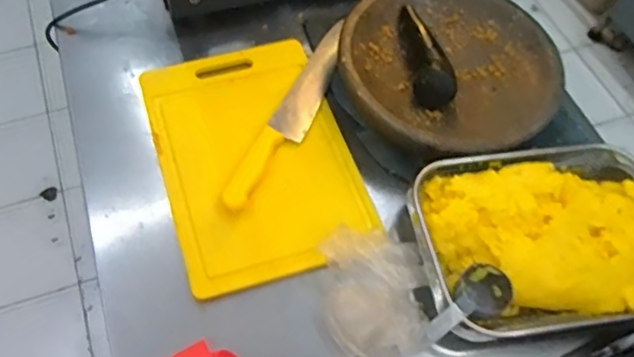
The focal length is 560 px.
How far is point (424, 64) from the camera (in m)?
0.74
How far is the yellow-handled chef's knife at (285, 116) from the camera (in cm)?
76.2
